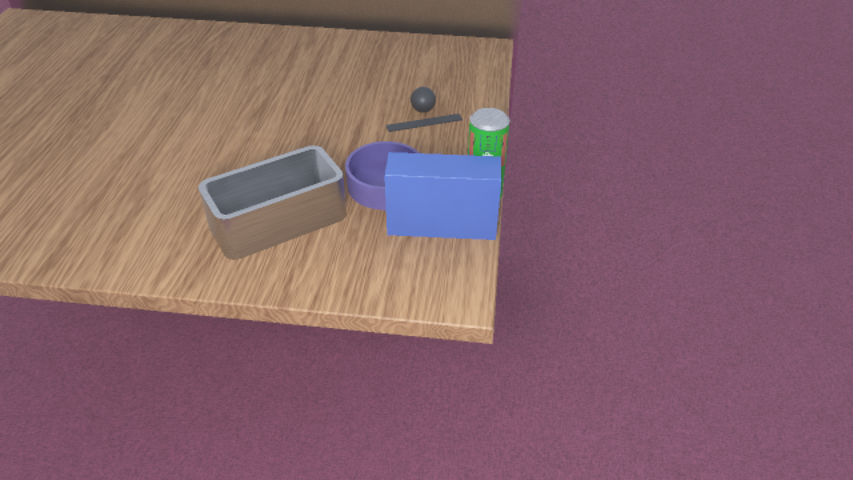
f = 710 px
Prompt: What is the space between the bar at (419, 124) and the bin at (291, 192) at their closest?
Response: 7 inches

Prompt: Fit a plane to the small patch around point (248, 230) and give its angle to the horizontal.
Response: 90 deg

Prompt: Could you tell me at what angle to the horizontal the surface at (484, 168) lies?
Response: 0 deg

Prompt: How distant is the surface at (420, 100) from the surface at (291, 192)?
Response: 13 inches

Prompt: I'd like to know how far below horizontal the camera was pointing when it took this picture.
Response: 43 deg

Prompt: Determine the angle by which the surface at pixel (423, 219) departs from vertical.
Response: 0 deg

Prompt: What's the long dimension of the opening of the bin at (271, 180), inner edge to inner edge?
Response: 6 inches

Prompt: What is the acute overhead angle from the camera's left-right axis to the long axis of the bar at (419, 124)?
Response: 16 deg

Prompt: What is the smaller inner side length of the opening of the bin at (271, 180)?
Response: 3 inches

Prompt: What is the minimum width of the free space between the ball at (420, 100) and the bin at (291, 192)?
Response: 9 inches

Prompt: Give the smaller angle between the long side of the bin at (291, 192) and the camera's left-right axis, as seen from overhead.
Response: 31 deg

